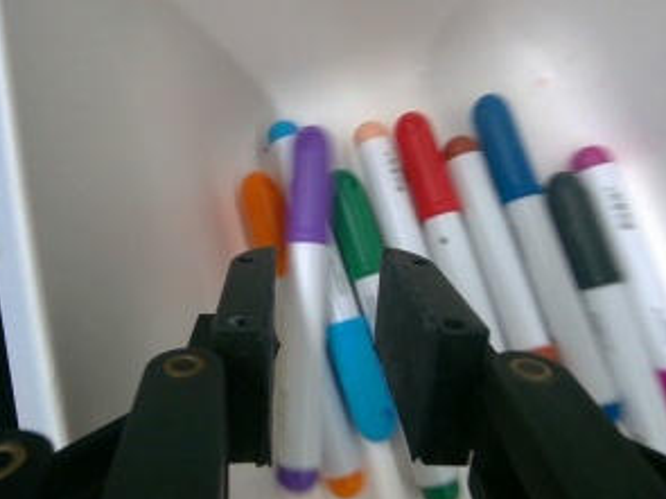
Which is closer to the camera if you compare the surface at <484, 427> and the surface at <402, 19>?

surface at <484, 427>

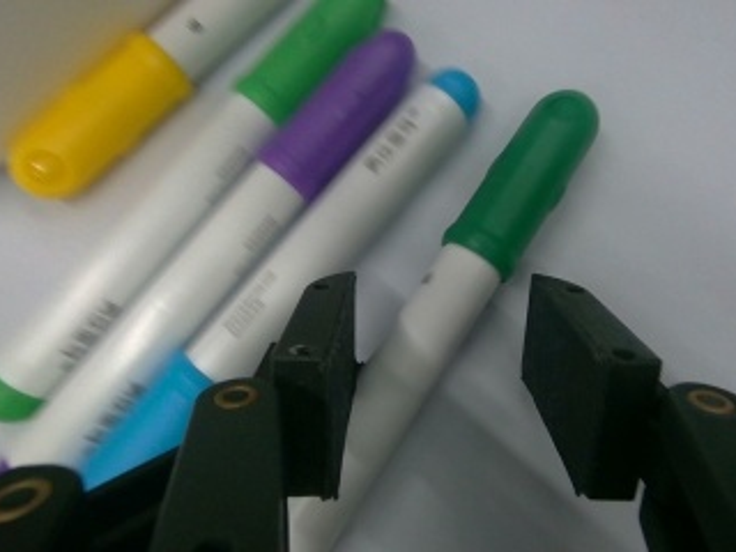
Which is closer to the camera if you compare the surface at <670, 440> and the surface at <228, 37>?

surface at <670, 440>

